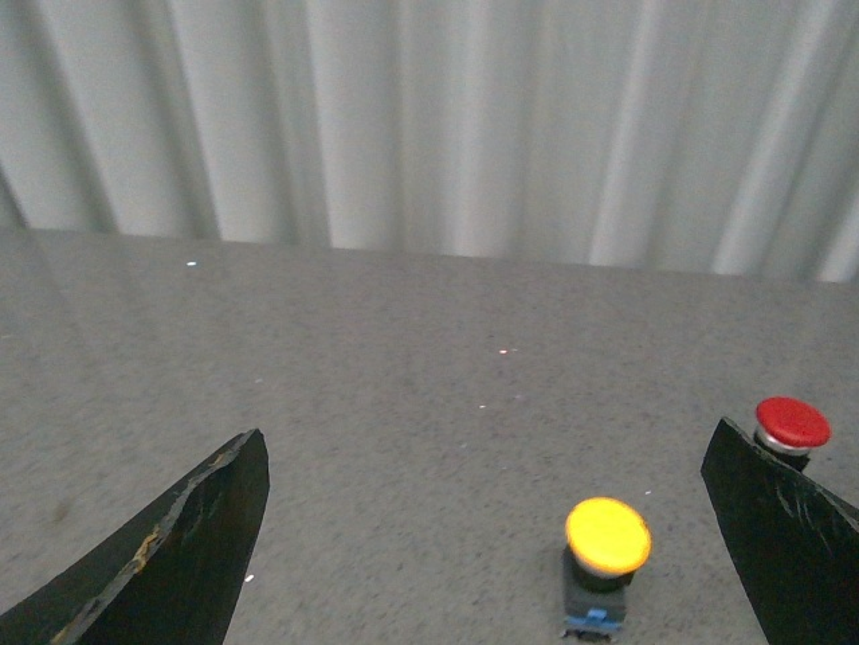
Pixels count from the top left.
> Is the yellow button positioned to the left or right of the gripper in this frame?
right
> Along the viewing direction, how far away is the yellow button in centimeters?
24.4
